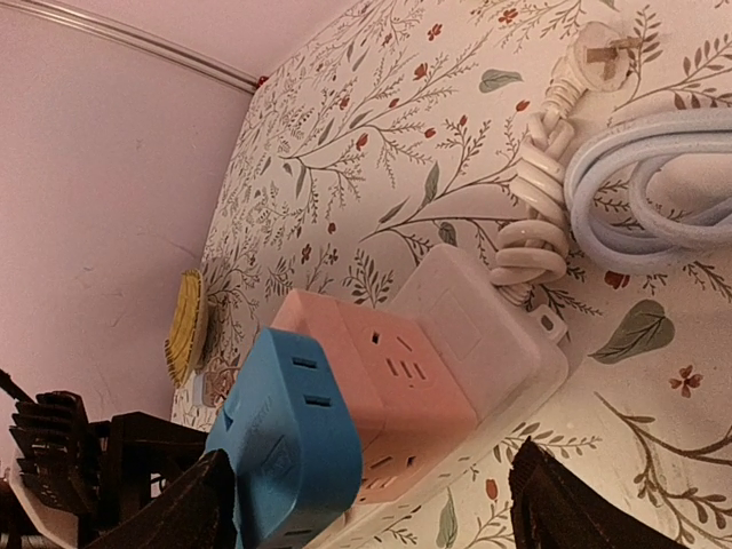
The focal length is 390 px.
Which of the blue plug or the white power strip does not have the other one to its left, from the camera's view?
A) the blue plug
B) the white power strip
A
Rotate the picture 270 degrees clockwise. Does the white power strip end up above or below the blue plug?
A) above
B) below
A
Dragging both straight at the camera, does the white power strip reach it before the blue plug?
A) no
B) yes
A
